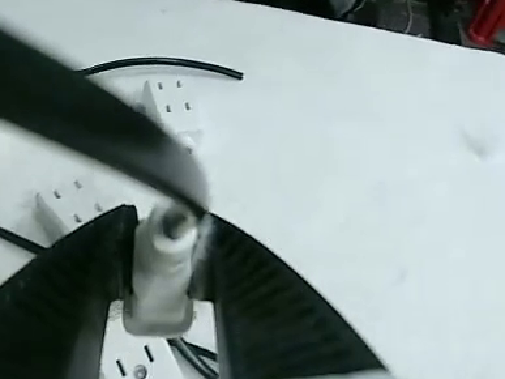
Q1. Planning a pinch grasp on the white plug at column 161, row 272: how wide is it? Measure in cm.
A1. About 1.2cm

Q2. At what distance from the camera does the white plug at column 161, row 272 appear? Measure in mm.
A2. About 122mm

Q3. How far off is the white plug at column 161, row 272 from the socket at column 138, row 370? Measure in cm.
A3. About 13.0cm

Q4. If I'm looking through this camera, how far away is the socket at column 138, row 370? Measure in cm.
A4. About 23.4cm

